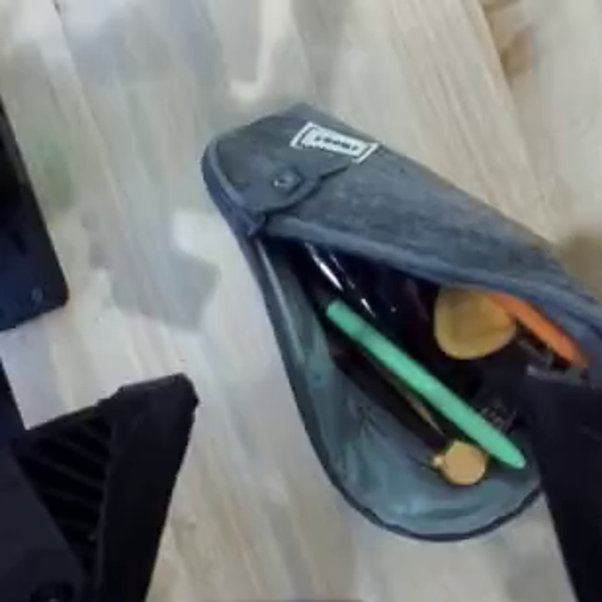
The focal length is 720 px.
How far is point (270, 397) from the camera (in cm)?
41.1
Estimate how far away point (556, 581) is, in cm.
37.1
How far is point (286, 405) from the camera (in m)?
0.409
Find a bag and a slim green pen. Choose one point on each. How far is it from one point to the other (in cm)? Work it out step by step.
Bag: at (307, 184), depth ~ 30.1 cm
Slim green pen: at (425, 384), depth ~ 32.1 cm
Difference across the image ~ 10.0 cm
Depth difference = 32.1 - 30.1 = 2.0 cm
Straight-line distance = sqrt(difference across the image**2 + depth difference**2) = sqrt(10.0**2 + 2.0**2) = 10.2 cm
